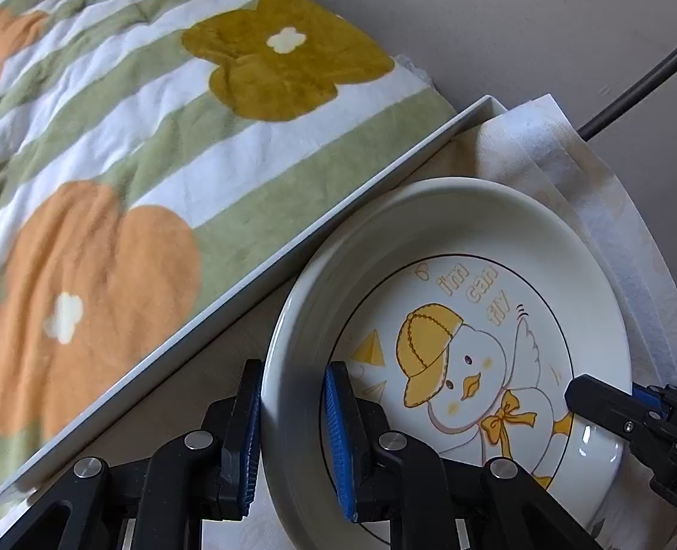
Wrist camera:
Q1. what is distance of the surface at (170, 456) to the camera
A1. Roughly 0.066 metres from the viewpoint.

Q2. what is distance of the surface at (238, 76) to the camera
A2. Roughly 0.371 metres from the viewpoint.

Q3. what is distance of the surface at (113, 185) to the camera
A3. Roughly 0.304 metres from the viewpoint.

